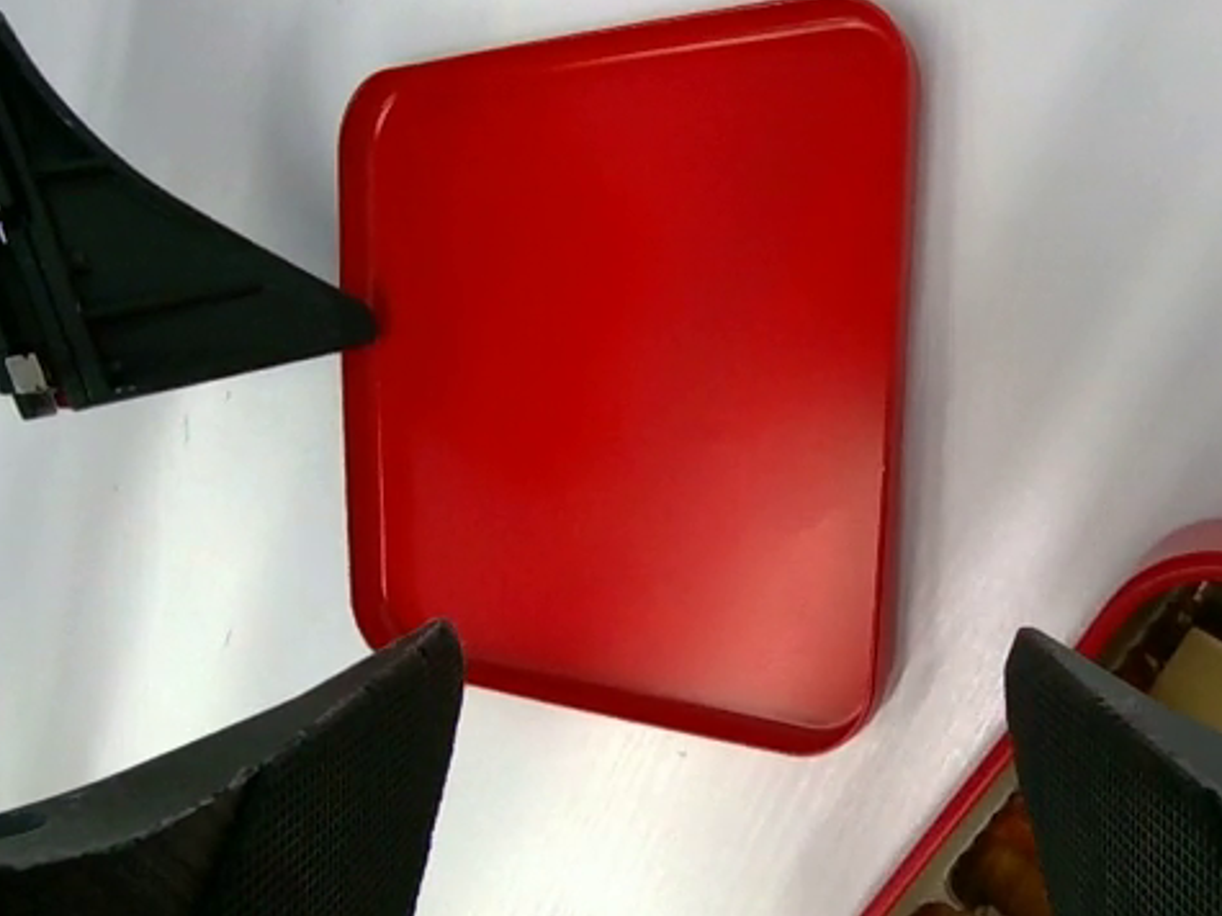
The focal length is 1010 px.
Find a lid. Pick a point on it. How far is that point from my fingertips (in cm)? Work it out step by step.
Where the fingertips would meet: at (730, 646), depth ≈ 14.9 cm
Lid: at (623, 243), depth ≈ 27.7 cm
Forward = object depth − fingertip depth = 27.7 − 14.9 = 12.8 cm
Right of the fingertips ≈ -3.2 cm
Down from the fingertips ≈ -9.5 cm
Straight-line distance = √(forward² + right² + down²) = √(12.8² + (-3.2)² + (-9.5)²) = 16.3 cm
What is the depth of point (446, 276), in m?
0.31
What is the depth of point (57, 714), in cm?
44.6
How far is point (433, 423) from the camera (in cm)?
31.7
